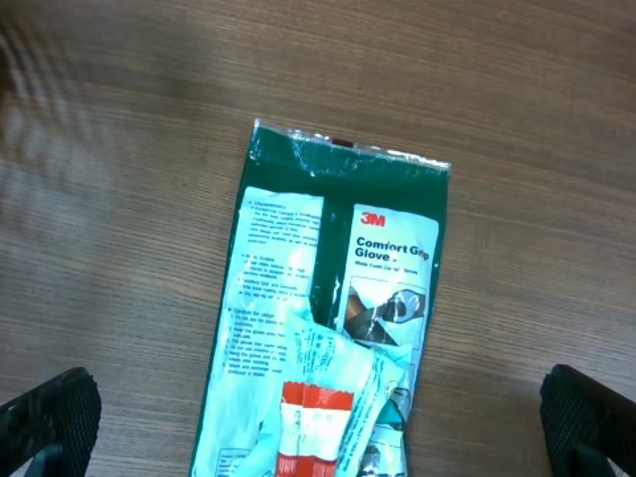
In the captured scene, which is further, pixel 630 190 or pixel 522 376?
pixel 630 190

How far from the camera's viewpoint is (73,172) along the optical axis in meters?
0.271

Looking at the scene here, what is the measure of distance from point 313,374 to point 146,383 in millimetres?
107

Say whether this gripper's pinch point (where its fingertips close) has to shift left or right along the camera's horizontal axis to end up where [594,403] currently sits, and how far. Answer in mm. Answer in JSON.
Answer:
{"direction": "right", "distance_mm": 50}

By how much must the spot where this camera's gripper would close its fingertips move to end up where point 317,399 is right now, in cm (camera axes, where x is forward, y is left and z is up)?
(10.7, 0.1, -4.2)

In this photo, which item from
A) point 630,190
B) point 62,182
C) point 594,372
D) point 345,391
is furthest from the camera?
point 630,190

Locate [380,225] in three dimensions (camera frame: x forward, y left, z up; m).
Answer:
(0.275, -0.040, 0.008)

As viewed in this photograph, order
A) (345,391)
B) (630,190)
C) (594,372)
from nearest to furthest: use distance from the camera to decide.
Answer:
1. (345,391)
2. (594,372)
3. (630,190)

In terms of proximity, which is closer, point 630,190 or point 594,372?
point 594,372

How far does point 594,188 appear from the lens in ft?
1.040

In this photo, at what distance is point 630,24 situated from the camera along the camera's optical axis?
0.348m

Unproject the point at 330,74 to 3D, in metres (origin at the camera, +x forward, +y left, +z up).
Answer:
(0.305, -0.009, 0.116)

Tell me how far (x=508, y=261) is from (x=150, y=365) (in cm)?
24.5

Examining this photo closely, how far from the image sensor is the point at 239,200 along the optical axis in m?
0.275

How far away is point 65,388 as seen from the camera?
0.271ft

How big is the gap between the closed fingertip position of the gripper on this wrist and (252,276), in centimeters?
17.2

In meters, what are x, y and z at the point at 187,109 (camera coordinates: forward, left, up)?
(0.287, 0.087, 0.086)

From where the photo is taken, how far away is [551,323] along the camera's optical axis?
0.295m

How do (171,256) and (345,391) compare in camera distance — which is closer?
(345,391)

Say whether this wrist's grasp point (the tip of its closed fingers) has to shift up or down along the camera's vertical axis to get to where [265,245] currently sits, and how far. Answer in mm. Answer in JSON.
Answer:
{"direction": "up", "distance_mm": 29}

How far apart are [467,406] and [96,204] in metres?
0.270

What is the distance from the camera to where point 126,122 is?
28.1 centimetres

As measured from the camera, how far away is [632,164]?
325 mm

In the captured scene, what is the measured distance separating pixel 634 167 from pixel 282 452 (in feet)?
1.074

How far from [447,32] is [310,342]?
0.254m

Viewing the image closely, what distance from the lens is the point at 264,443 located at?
0.238 meters

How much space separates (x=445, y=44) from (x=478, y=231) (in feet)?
0.472
